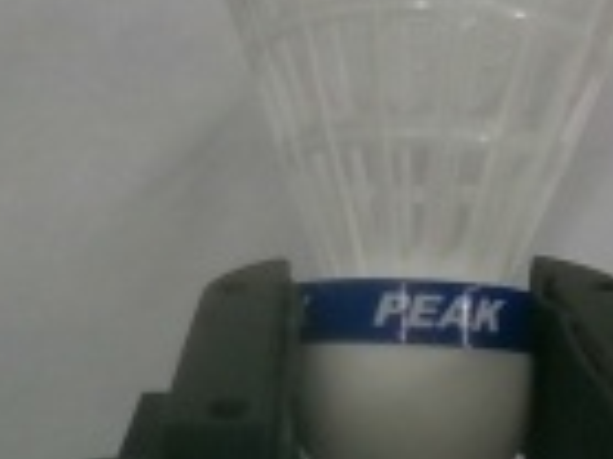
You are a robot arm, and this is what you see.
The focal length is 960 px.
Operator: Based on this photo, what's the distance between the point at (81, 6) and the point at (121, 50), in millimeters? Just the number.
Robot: 11
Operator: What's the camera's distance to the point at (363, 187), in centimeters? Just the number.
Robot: 8.3
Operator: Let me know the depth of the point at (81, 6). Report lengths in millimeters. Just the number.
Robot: 168
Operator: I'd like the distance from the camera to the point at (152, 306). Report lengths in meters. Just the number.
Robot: 0.151
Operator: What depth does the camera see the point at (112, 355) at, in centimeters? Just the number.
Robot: 14.7
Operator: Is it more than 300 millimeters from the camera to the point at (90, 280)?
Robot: no
